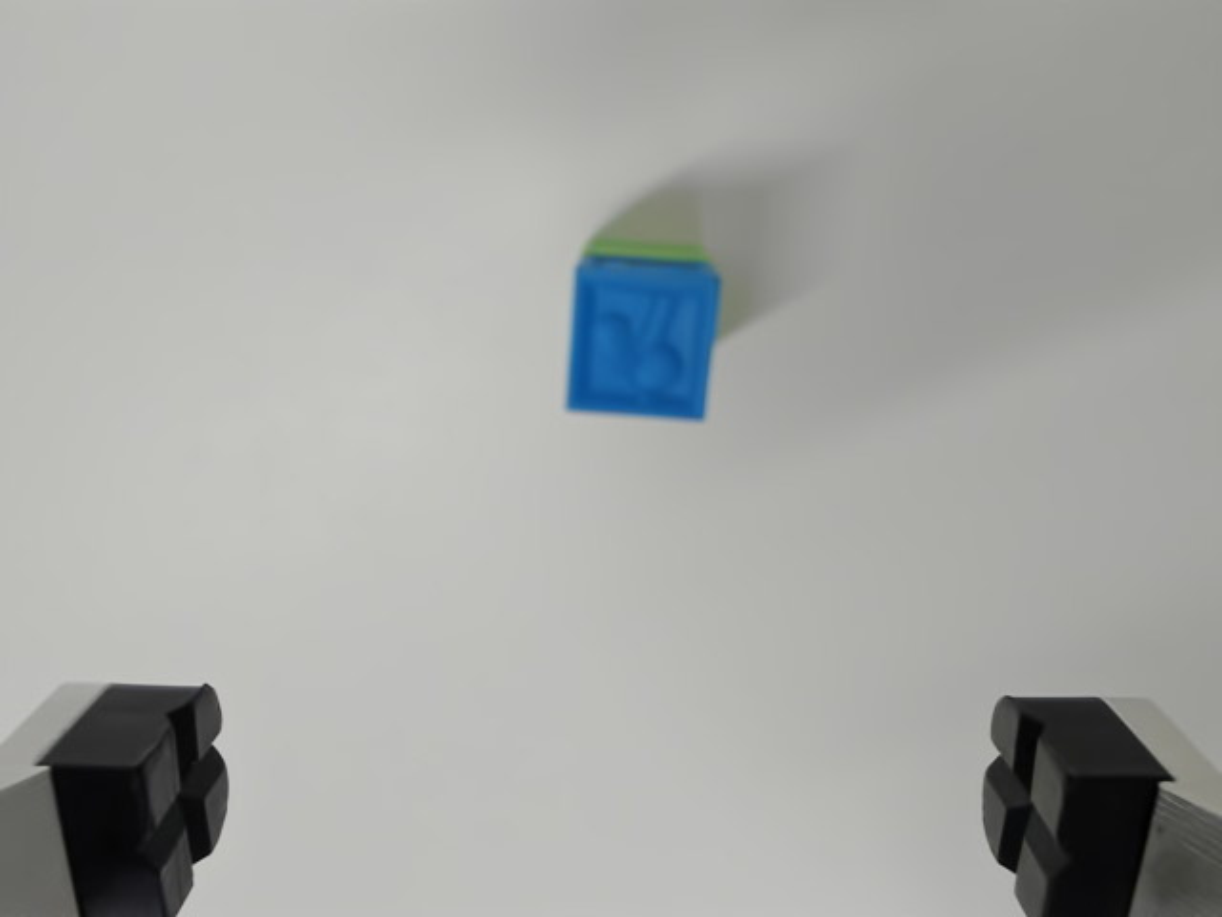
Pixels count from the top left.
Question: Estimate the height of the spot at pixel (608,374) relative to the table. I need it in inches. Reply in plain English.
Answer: Relative to the table, the height of the spot at pixel (608,374) is 4.0in.

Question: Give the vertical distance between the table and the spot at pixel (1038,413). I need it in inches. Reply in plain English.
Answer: Measured up from the table, the spot at pixel (1038,413) is at 0.0in.

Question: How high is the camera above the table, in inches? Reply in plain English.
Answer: The camera is 18.0in above the table.

